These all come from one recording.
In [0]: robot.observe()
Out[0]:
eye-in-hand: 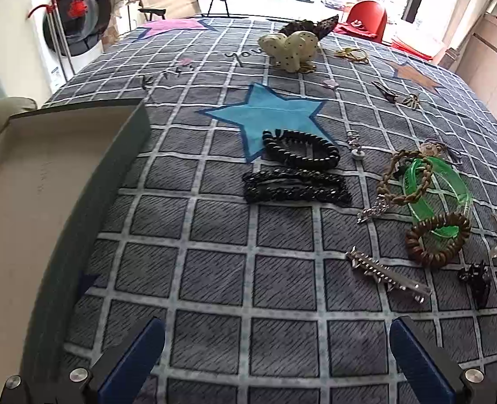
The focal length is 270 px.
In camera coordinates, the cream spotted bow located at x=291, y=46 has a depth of 29.8 cm.
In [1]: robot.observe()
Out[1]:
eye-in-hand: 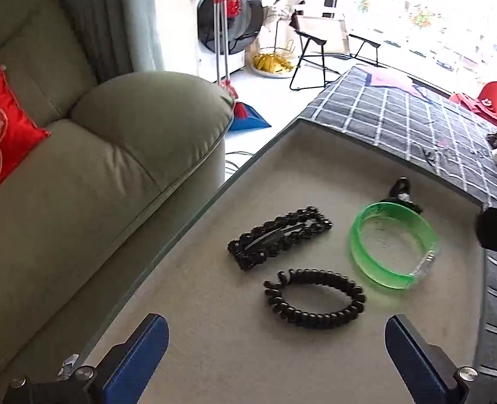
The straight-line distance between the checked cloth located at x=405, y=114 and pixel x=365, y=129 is 11.9 cm.
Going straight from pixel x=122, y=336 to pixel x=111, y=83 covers 67.4 cm.
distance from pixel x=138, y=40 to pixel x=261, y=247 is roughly 78.5 cm
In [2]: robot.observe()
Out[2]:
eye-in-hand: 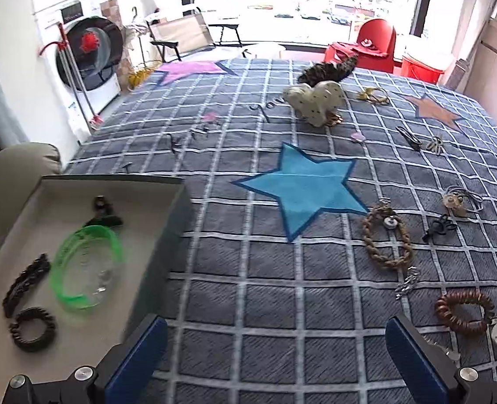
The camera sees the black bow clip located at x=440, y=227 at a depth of 21.7 cm.
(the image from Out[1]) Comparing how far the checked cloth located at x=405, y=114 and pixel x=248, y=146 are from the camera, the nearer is the checked cloth located at x=405, y=114.
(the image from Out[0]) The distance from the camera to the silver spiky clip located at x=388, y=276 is 15.0 cm.
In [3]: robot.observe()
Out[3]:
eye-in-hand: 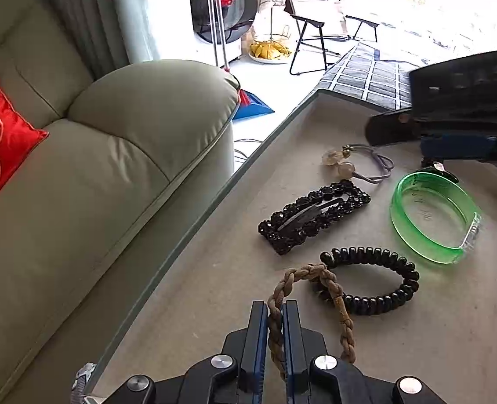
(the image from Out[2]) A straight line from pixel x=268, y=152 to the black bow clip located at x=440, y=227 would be 19.9 cm long.
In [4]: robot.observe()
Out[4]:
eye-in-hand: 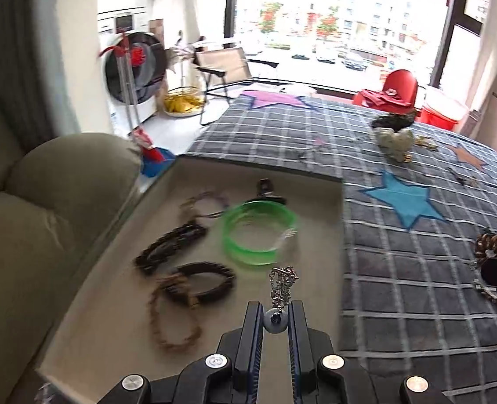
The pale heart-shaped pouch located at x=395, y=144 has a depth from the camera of 40.0 cm.
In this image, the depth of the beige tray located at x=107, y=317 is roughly 19.7 cm.
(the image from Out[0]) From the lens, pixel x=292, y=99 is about 27.7 cm away.
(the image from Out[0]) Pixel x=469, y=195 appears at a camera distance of 18.7 cm.
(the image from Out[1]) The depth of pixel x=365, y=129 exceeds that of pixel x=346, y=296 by 15.8 cm.
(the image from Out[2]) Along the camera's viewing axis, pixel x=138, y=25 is 142.4 cm out.
